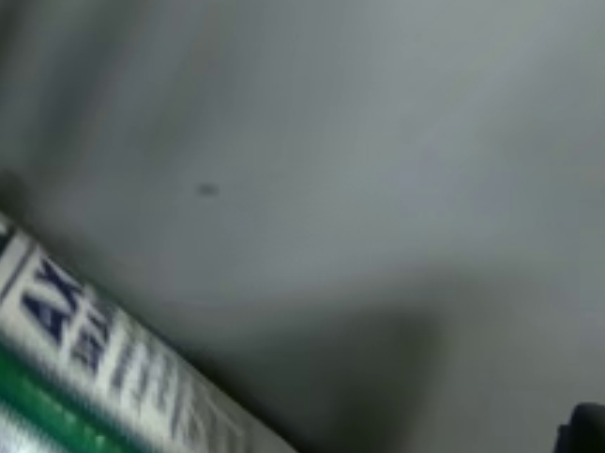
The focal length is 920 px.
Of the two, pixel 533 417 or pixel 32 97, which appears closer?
pixel 32 97

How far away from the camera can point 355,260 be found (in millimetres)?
122

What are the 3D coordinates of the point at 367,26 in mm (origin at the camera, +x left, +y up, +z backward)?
(-8, 24, -110)

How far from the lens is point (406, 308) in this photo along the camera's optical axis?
0.410ft

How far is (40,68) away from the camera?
109 millimetres

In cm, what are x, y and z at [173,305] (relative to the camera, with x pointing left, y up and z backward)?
(1.8, -1.0, -12.3)

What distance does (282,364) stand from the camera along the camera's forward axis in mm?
127

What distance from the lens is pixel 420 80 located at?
0.370ft

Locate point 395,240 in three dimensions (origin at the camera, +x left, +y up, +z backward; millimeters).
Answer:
(-12, -2, -121)

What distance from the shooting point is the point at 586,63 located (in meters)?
0.113

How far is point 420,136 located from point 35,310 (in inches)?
2.03

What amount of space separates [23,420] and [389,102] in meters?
0.056

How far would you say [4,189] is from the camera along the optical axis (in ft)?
0.379

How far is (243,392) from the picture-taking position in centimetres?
12.9

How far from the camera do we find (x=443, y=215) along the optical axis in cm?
12.0

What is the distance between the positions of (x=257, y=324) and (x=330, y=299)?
10mm

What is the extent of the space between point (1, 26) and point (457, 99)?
0.186 feet

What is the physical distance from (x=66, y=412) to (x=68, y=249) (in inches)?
1.11

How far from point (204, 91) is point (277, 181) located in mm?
15
